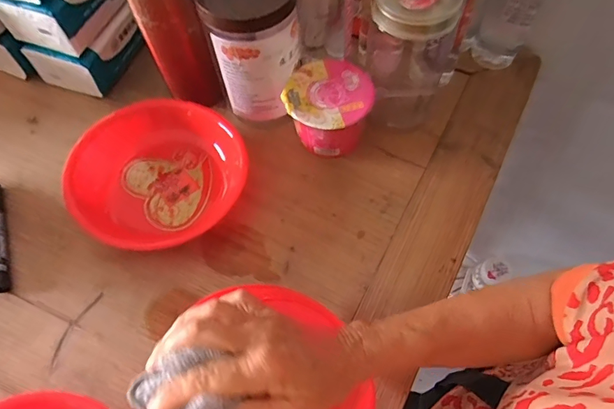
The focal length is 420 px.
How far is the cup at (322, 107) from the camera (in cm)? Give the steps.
Opposite edges: (328, 58), (328, 156)
Actual span: about 11.6 cm
Span in pixels = 156 - 58 = 98 px
Depth = focal length * actual span / span in pixels = 420 * 11.6 / 98 = 49.7 cm
